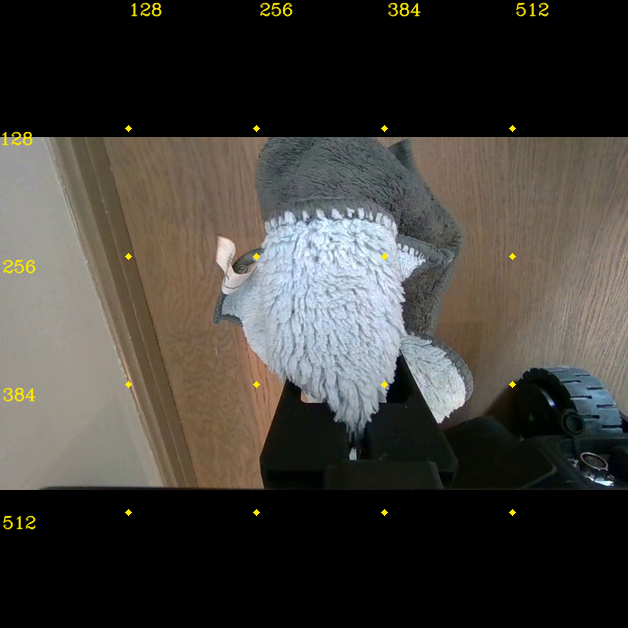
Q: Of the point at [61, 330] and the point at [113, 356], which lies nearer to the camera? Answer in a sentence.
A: Between the point at [61, 330] and the point at [113, 356], the one more in the foreground is the point at [61, 330].
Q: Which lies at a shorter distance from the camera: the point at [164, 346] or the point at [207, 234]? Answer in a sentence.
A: Looking at the point at [164, 346] and the point at [207, 234], the camera sits closer to the point at [207, 234].
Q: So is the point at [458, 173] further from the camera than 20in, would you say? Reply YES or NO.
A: NO
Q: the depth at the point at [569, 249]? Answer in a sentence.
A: The depth of the point at [569, 249] is 17.5in.
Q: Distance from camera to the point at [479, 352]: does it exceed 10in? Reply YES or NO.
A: YES
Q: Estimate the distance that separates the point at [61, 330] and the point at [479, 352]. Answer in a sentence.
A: The segment joining the point at [61, 330] and the point at [479, 352] has a length of 21.8in.
